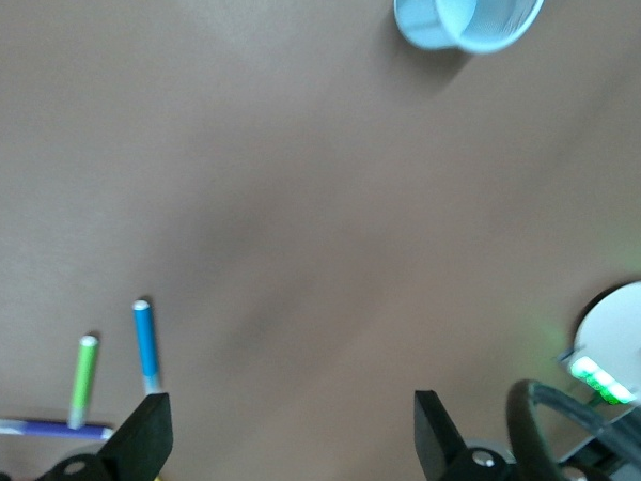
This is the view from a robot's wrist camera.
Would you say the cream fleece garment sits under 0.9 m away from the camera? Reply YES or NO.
I can't spot any cream fleece garment.
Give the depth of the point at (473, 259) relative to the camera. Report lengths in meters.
Its depth is about 0.506 m.
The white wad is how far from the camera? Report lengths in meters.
I can't answer that: there isn't a white wad in the photo.
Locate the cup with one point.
(467, 17)
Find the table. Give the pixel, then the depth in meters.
(328, 182), 0.440 m
